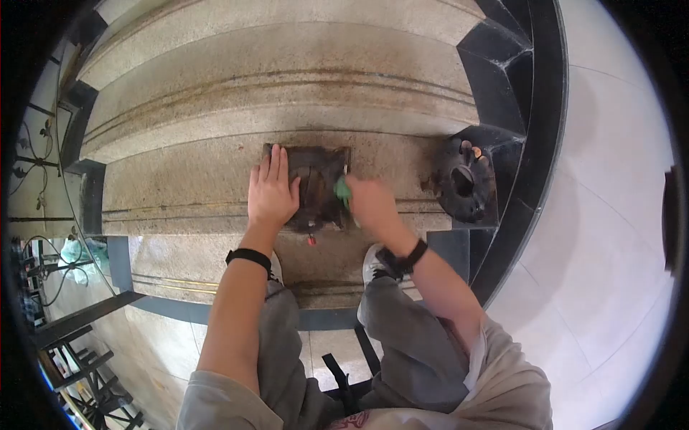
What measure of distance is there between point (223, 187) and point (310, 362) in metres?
0.863

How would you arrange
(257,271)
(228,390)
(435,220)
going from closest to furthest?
(228,390)
(257,271)
(435,220)

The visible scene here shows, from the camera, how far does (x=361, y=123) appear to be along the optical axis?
0.502 meters

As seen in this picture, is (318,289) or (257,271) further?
(318,289)

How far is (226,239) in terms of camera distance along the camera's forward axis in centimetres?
66.1

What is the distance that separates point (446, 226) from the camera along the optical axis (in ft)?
1.893

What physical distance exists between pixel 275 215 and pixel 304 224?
3.37 inches

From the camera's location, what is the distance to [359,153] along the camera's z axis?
21.43 inches

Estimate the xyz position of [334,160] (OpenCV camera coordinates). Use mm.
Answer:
(-23, -134, 465)

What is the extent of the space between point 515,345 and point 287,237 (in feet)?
2.104

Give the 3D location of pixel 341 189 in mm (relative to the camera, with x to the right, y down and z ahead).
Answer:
(-7, -65, 436)

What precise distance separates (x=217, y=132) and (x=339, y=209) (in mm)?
386

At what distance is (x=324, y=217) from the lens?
1.497ft

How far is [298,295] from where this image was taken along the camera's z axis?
2.238 feet

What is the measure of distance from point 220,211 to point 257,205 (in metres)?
0.194

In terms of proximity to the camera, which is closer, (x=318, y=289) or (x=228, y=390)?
(x=228, y=390)

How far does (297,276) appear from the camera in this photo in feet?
2.221

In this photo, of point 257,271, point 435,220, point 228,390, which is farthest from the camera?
point 435,220

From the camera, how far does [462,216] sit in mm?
515

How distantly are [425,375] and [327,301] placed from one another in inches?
20.10

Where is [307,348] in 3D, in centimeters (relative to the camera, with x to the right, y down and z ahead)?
(-17.4, 57.9, 87.9)

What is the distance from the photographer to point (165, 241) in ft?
2.043
